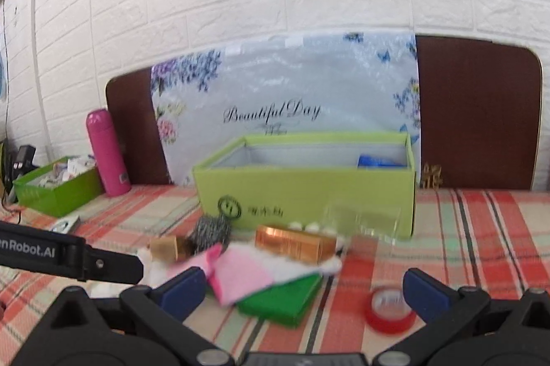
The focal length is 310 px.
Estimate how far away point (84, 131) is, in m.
0.667
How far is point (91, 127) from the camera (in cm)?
53.1
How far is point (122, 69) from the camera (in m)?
0.562
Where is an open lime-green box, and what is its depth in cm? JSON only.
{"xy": [302, 191], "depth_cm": 35.5}
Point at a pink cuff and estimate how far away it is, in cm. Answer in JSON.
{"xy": [240, 274], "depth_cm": 28.2}
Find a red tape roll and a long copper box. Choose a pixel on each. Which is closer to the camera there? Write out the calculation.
Red tape roll: pixel (389, 311), depth ≈ 23.8 cm
Long copper box: pixel (294, 243), depth ≈ 30.6 cm
Comparison: 23.8 < 30.6
Answer: red tape roll
